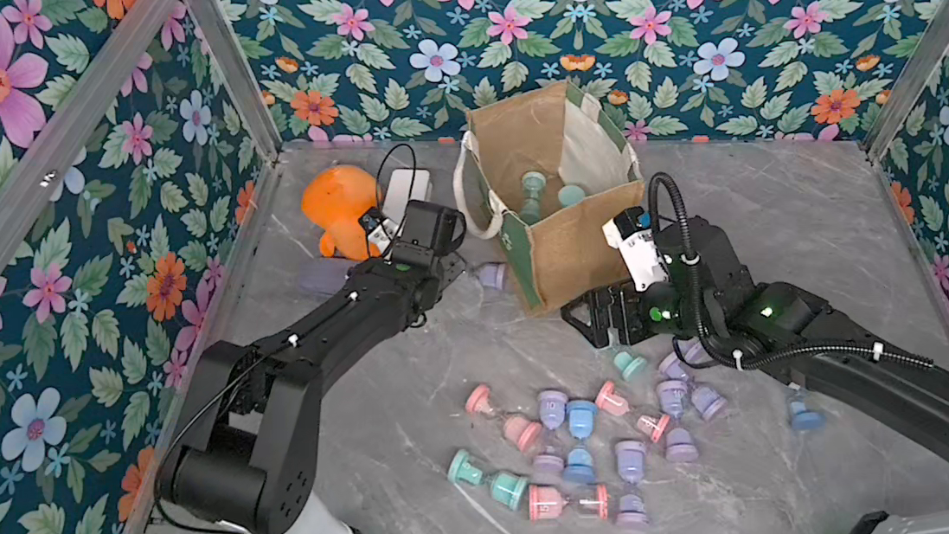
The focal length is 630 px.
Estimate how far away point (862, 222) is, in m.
1.120
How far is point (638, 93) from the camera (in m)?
1.180
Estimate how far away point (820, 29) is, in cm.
107.3
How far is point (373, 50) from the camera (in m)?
1.094
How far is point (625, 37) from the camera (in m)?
1.087
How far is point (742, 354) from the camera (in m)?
0.575
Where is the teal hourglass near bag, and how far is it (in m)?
(533, 181), 1.123 m
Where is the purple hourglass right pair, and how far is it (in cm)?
(707, 402), 87.7 cm
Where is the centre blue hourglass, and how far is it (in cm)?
(580, 414), 87.7 cm
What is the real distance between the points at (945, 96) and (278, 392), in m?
1.113
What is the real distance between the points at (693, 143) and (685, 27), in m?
0.262
